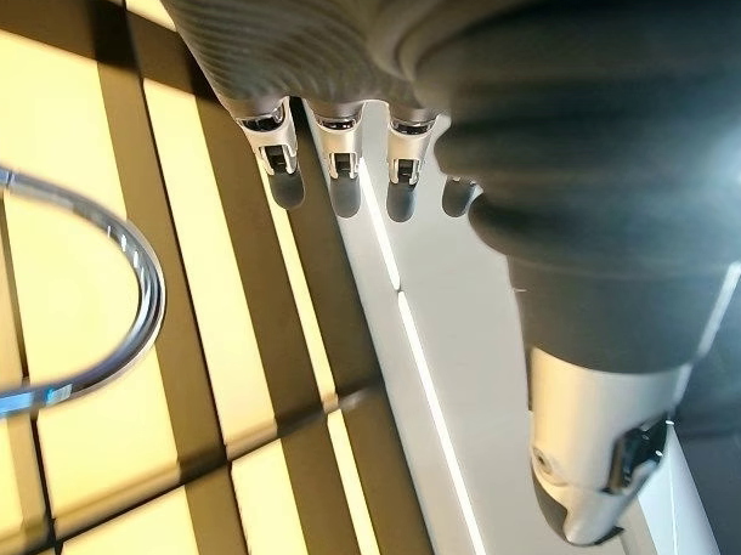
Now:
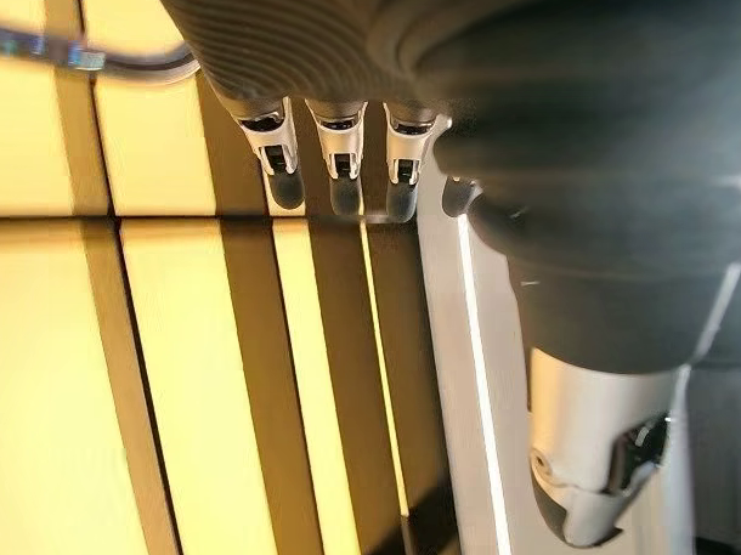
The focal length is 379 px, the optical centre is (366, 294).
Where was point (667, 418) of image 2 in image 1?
on the gripper
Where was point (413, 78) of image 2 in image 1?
on the gripper
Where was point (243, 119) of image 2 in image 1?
on the gripper
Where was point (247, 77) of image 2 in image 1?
on the gripper
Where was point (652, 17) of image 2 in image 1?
on the gripper
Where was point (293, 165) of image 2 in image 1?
on the gripper
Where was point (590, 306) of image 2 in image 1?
on the gripper
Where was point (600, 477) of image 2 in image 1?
on the gripper
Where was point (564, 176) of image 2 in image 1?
on the gripper
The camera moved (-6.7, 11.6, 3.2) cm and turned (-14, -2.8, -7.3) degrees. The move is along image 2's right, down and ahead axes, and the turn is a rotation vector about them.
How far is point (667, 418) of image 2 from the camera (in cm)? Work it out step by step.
In image 1: it moves with the camera, so can't triangulate
Depth ~ 6.7 cm
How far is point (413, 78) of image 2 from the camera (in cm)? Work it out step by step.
In image 1: it moves with the camera, so can't triangulate
Depth ~ 6.5 cm
